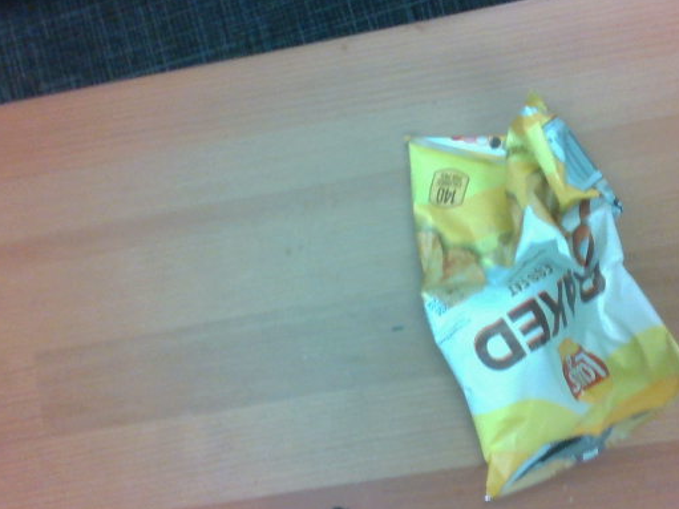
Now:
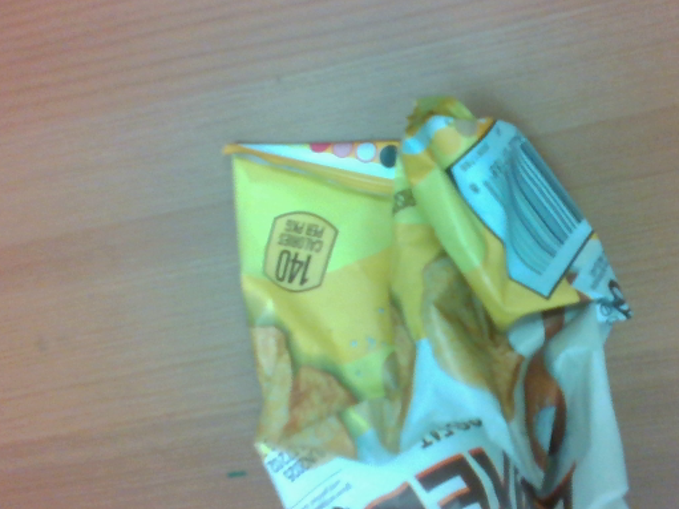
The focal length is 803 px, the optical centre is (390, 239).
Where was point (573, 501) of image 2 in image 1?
[604, 268]
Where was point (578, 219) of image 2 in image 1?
[595, 169]
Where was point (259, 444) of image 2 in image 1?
[423, 293]
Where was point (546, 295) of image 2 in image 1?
[584, 191]
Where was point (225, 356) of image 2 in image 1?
[395, 256]
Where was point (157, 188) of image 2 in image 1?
[362, 161]
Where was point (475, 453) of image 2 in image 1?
[542, 296]
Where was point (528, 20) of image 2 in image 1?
[567, 76]
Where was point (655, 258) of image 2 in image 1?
[635, 200]
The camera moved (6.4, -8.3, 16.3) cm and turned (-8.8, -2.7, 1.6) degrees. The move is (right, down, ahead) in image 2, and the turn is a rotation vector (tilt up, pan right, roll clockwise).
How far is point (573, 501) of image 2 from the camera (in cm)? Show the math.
Same point in image 1: (604, 268)
Lens distortion: small
Corrected for the turn = (604, 268) rotated by (8.8, 2.7, -1.6) degrees = (646, 137)
Shift in y = 137 - 501 = -364 px
Pixels from centre = 137 - 239 = -102 px
Depth = (focal length × move down - pixels from centre × move ahead) / shift = (803 × (-8.3) - (-102) × 16.3) / (-364) = (-6664.9 - (-1662.6)) / (-364) = -5002.3 / (-364) = 13.7 cm
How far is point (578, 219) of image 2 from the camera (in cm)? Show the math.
Same point in image 1: (595, 169)
Lens distortion: small
Corrected for the turn = (595, 169) rotated by (8.8, 2.7, -1.6) degrees = (638, 34)
Shift in y = 34 - 219 = -185 px
Pixels from centre = 34 - 239 = -205 px
Depth = (focal length × move down - pixels from centre × move ahead) / shift = (803 × (-8.3) - (-205) × 16.3) / (-185) = (-6664.9 - (-3341.5)) / (-185) = -3323.4 / (-185) = 18.0 cm
